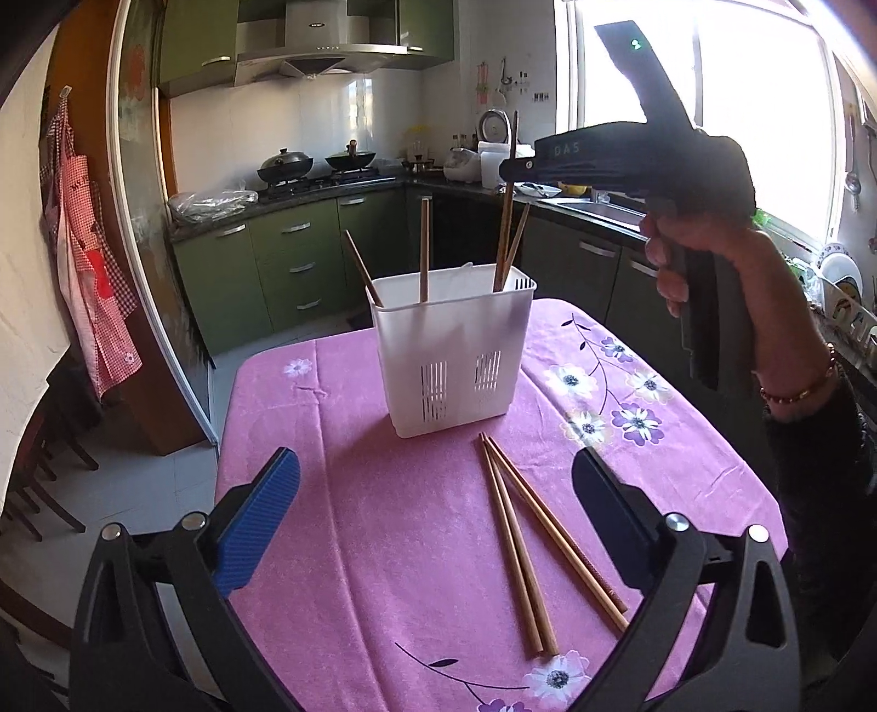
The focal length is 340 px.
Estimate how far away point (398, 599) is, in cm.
21.3
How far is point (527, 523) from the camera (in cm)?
26.5
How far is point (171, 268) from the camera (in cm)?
118.2
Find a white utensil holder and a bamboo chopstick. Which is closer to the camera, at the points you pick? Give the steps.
White utensil holder: at (449, 352), depth ≈ 29.4 cm
Bamboo chopstick: at (372, 290), depth ≈ 26.3 cm
Compare the depths: 26.3 < 29.4
Closer to the camera: bamboo chopstick
